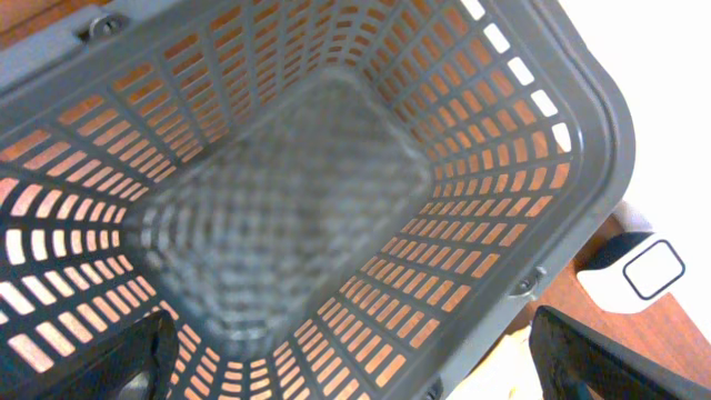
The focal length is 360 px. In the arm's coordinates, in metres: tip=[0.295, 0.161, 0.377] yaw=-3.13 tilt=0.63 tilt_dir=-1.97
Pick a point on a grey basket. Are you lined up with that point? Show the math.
Grey basket: pixel (322, 173)
Where the gripper would land if it went straight down: (271, 260)
Error right in the image ≈ 0.060 m
Error up in the image ≈ 0.111 m
Image right, in the arm's axes = (cos(yaw), sin(yaw)) = (cos(-3.13), sin(-3.13)) = (-1.000, -0.012)
Image up, in the arm's axes = (-sin(yaw), cos(yaw)) = (0.012, -1.000)
Move = error right × image right + error up × image up = 0.060 × (-1.000, -0.012) + 0.111 × (0.012, -1.000) = (-0.059, -0.112) m
Goal = tip + move = (0.295, 0.161) + (-0.059, -0.112) = (0.236, 0.049) m
Distance to move = √((-0.059)² + (-0.112)²) = 0.127 m
Lined up (within 0.02 m)? 0.127 ≥ 0.02, so no
